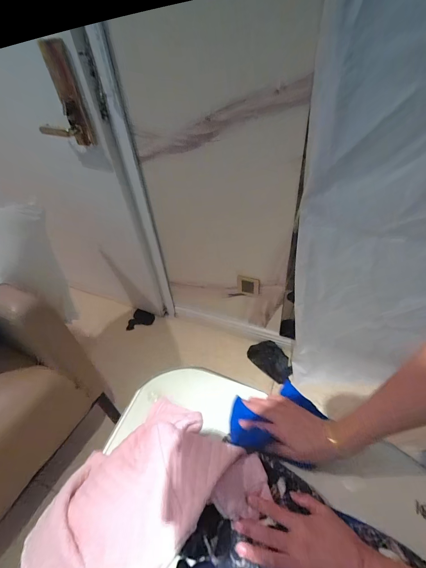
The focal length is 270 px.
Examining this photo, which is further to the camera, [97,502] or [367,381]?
[367,381]

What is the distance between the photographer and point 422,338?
34.88 inches

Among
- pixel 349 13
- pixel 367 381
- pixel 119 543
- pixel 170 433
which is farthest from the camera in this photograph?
pixel 367 381

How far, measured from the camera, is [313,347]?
42.05 inches

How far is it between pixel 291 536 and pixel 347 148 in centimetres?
72.0

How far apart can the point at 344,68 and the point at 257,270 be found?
64.1 cm

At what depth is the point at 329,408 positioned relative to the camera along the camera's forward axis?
1043 millimetres

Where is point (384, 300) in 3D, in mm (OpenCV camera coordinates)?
(547, 52, 865)

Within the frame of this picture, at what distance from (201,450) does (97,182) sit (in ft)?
3.23

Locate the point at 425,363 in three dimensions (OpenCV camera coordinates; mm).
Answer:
(247, 92, 317)

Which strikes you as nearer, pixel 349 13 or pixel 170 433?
pixel 170 433

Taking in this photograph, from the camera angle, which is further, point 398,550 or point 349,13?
point 349,13

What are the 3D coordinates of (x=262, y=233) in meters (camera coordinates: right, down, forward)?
(0.188, -0.191, 1.032)

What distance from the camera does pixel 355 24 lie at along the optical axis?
1.560ft

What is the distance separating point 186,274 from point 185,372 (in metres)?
0.66

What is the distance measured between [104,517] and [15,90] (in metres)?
1.02

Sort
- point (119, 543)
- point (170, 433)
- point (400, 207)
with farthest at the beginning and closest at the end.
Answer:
point (400, 207) → point (170, 433) → point (119, 543)

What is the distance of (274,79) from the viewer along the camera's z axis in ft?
1.90

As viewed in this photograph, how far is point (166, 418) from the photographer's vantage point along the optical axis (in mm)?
451

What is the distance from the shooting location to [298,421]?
43.3cm

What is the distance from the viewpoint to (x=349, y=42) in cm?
49.8

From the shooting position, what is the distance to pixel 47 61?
2.298 feet

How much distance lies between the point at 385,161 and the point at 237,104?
0.36 metres
